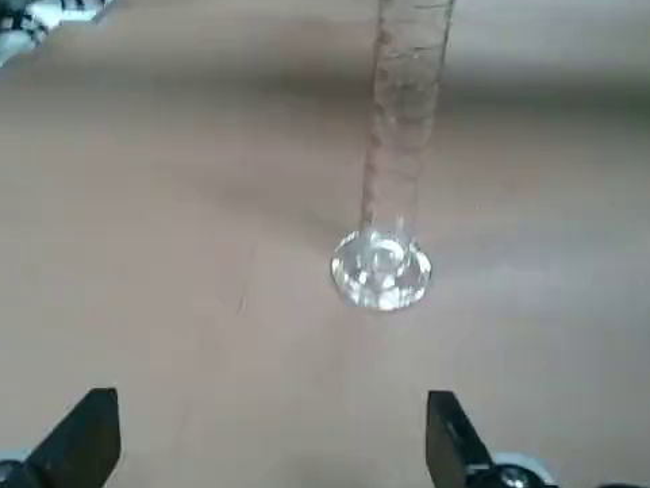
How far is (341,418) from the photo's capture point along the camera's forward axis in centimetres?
25.7

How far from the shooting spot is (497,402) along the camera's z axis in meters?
0.265

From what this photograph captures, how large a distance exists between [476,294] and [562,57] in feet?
1.169

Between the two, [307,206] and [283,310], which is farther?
[307,206]

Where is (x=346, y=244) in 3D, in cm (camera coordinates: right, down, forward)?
(1.4, 0.0, 34.0)

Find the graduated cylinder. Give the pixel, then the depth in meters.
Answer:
[408,85], 0.226 meters

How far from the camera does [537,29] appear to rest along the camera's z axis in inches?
23.54

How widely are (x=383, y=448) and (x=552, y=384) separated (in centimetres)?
9.5

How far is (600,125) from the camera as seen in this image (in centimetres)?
45.3

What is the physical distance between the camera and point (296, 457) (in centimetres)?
24.2

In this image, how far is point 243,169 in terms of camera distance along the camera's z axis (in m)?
0.397

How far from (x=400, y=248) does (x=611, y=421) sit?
0.134 m

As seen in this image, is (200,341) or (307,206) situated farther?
(307,206)

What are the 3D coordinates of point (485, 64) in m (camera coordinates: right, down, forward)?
(0.163, -0.183, 0.532)

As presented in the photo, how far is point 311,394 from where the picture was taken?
26.5 cm

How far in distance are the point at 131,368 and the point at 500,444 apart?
0.612 feet

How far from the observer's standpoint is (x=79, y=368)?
271 mm

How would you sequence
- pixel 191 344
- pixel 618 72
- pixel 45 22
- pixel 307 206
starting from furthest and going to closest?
pixel 45 22
pixel 618 72
pixel 307 206
pixel 191 344
